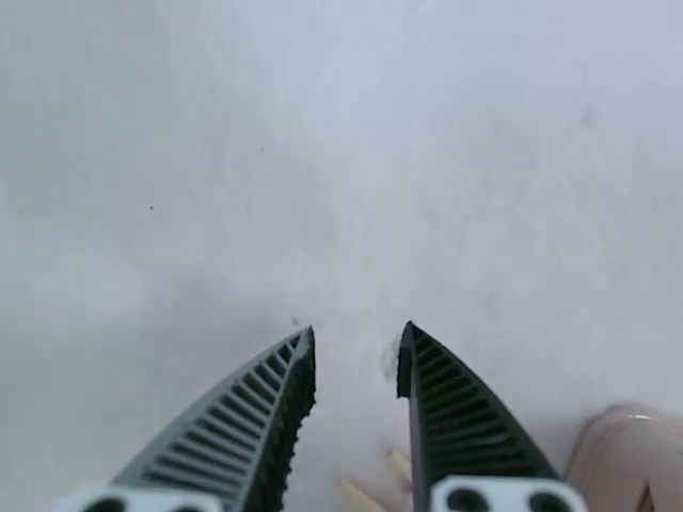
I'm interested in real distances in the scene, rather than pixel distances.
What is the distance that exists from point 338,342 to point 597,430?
10.2cm

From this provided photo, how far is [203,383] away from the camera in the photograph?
171mm

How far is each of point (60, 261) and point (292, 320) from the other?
3.12 inches

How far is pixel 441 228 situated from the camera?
0.172 metres

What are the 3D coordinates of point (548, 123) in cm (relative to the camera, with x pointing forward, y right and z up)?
(16.9, 7.5, 4.5)

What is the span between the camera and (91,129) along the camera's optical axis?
155mm

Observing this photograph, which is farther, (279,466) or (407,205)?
(407,205)

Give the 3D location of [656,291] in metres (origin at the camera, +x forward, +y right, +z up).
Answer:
(0.184, 0.123, -0.015)

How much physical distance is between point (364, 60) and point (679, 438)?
0.177 metres

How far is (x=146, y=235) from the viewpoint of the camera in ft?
0.532

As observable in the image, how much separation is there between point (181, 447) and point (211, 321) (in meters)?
0.082

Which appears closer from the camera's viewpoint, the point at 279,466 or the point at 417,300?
the point at 279,466

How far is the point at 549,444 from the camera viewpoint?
0.622ft

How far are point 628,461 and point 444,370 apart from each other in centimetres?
9.7

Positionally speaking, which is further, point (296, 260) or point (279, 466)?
point (296, 260)

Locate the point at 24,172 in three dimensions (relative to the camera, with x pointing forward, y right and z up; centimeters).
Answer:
(15.5, -9.8, 2.5)

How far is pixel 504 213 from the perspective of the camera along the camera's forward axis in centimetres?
17.3

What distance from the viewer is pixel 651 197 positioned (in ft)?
0.581

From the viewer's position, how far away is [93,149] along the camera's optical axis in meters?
0.156

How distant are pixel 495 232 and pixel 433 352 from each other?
2.74 inches

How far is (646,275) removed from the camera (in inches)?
7.17
